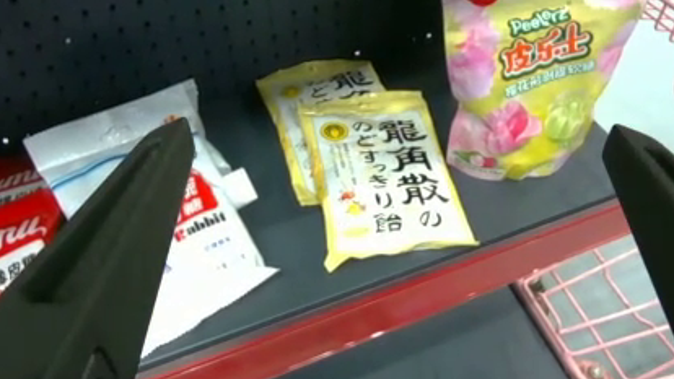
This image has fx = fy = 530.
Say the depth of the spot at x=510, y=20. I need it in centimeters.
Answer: Approximately 42 cm.
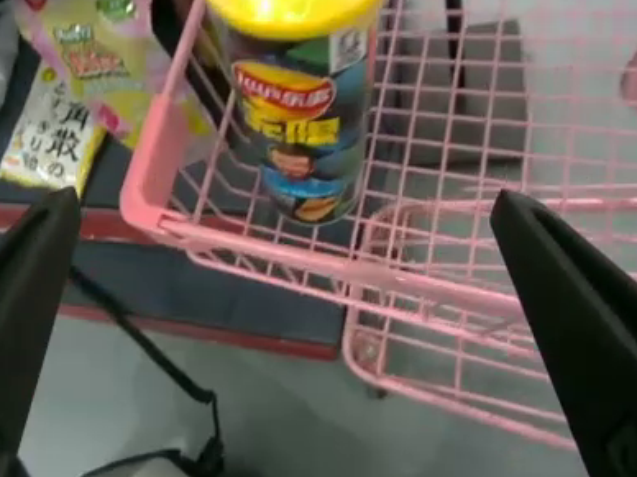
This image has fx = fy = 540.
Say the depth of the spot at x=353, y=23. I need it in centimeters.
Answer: Approximately 19 cm.
